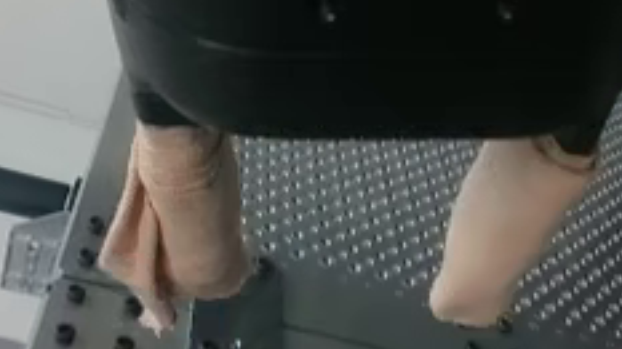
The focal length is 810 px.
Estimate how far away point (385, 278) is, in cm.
54.1
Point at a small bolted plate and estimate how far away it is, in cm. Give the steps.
Pixel: (238, 342)
Edge pixels: (194, 314), (282, 320)
Apparent span = √((282 - 194)² + (320 - 314)²) = 88 px
Real span ≈ 5.2 cm
Depth = focal length · real span / apparent span = 810 · 5.2 / 88 = 47.9 cm
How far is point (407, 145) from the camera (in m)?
0.703
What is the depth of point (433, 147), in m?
0.717
